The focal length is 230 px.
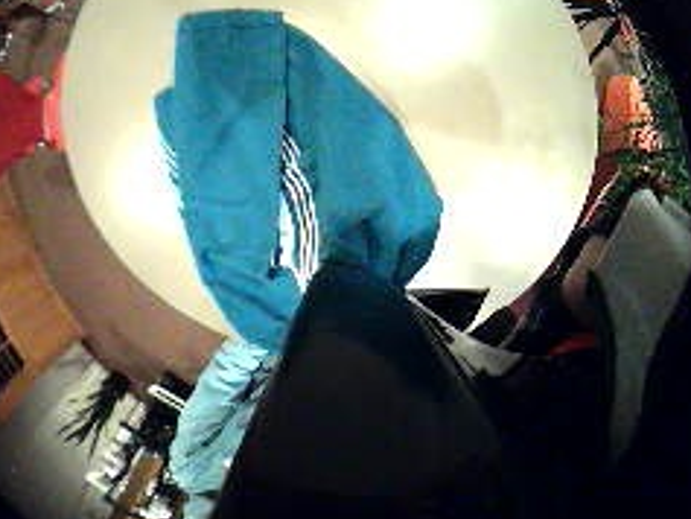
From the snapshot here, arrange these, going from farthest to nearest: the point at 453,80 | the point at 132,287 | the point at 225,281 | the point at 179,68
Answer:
the point at 132,287
the point at 225,281
the point at 453,80
the point at 179,68

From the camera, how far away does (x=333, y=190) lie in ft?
0.659

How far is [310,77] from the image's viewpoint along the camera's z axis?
0.500 ft

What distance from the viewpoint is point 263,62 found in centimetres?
13.9

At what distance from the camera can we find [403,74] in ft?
0.546

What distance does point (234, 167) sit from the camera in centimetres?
18.4

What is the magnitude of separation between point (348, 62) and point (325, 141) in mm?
81

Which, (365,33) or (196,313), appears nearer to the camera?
(365,33)

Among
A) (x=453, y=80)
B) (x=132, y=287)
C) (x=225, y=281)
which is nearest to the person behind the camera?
(x=453, y=80)

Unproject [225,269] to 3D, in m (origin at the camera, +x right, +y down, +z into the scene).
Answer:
(-0.137, 0.015, 0.240)

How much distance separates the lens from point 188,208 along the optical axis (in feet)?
0.670

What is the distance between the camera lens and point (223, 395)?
444 mm

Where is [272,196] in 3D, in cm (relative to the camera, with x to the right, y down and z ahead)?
(-6.7, -5.8, 19.8)

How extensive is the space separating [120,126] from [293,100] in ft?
0.738

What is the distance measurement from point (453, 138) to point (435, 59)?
0.081 meters

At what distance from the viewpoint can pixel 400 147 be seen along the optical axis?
192 millimetres

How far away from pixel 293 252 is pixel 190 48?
230 millimetres

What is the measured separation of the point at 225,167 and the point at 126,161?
0.155 m

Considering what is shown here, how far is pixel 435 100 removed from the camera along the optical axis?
180mm

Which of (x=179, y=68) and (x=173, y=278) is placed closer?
(x=179, y=68)

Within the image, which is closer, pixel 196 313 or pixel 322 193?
pixel 322 193

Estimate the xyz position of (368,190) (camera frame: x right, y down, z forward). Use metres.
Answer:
(0.023, -0.064, 0.206)

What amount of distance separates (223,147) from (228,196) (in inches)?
1.96
